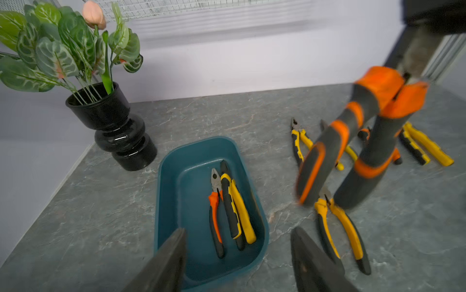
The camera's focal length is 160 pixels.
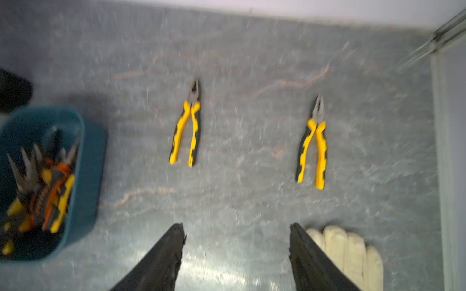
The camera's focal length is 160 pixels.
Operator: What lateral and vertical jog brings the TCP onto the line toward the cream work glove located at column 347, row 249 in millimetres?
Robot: 195 mm to the right, then 194 mm down
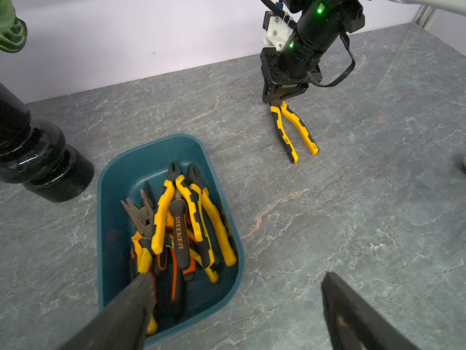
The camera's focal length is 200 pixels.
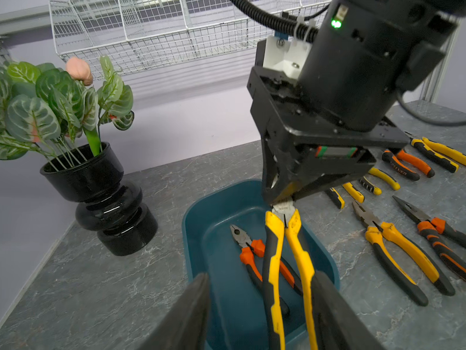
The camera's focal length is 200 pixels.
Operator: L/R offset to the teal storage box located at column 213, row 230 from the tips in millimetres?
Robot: 83 mm to the left
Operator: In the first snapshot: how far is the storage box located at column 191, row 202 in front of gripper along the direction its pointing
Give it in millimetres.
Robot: 192 mm
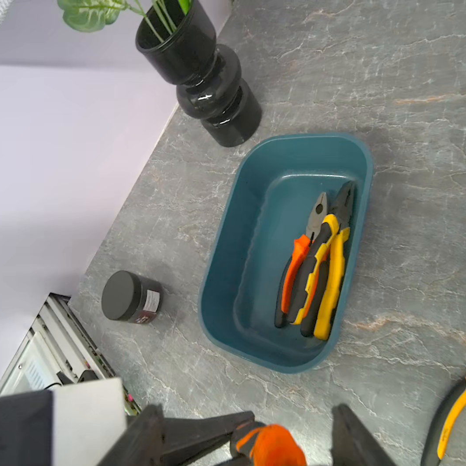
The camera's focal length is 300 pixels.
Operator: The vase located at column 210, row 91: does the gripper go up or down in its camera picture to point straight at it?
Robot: Up
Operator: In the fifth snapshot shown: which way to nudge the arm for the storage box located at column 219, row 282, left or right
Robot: Left
